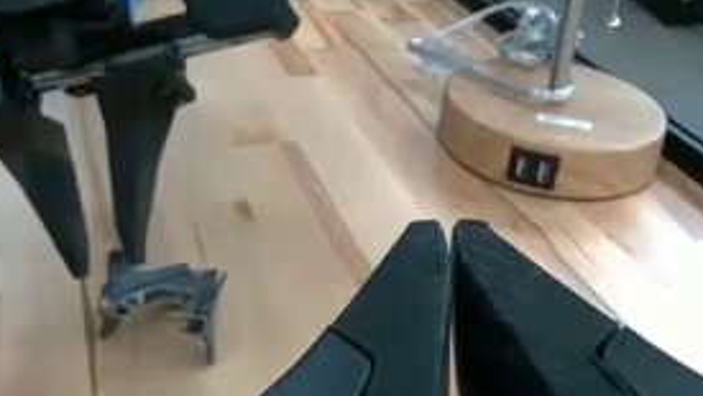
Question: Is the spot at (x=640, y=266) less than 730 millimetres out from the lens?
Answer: Yes.

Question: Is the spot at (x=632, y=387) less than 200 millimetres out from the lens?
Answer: Yes.

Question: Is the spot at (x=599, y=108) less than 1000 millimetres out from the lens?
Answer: Yes.

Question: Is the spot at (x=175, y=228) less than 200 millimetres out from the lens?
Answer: No.

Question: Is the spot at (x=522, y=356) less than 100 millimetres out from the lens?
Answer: Yes.

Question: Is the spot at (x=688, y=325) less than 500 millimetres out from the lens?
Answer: Yes.

